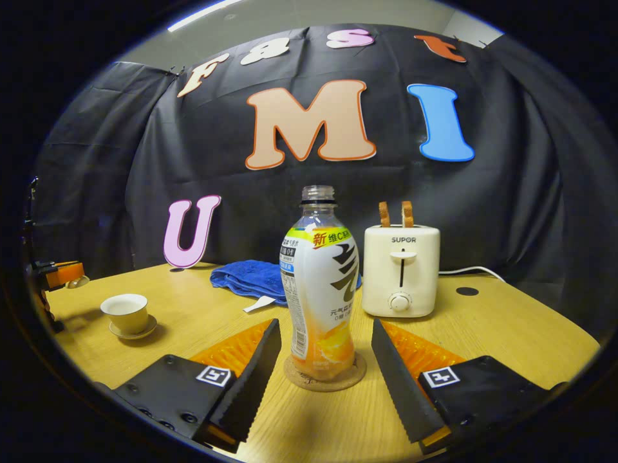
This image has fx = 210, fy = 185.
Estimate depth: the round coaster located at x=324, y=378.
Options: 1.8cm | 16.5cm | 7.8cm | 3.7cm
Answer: 16.5cm
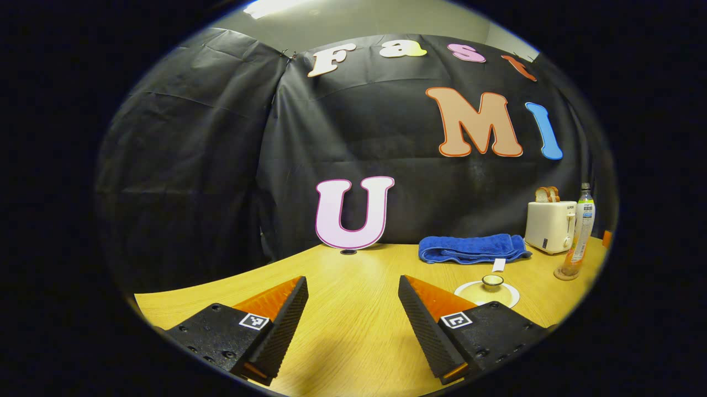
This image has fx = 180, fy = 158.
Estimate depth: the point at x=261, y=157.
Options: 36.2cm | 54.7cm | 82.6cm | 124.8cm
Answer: 82.6cm
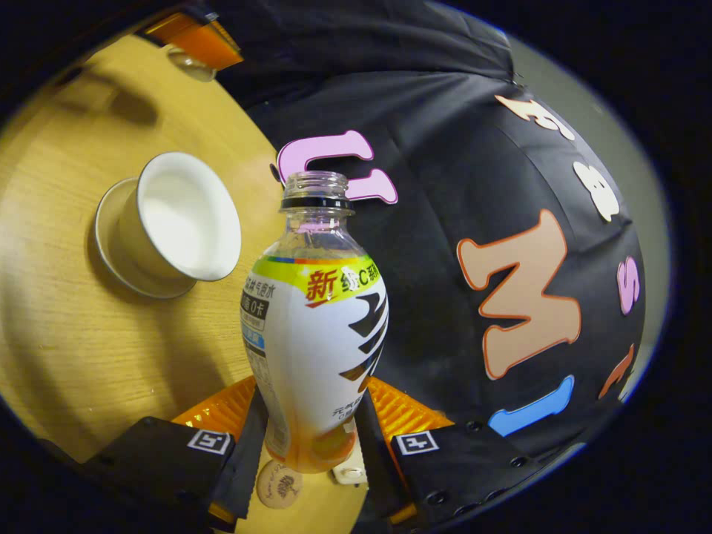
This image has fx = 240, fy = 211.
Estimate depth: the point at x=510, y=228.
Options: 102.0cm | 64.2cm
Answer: 64.2cm
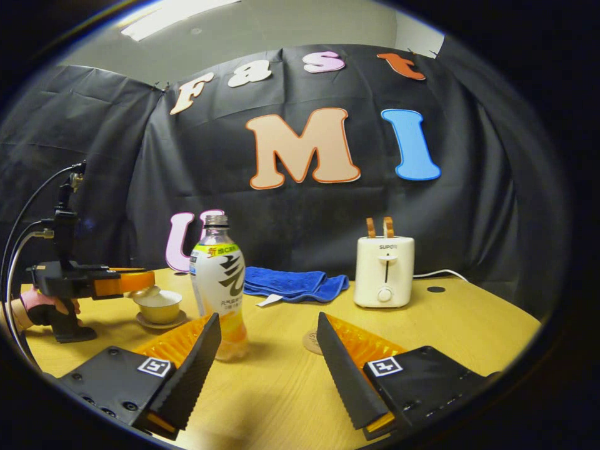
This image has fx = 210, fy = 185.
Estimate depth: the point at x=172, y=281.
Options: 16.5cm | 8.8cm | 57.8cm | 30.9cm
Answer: 57.8cm
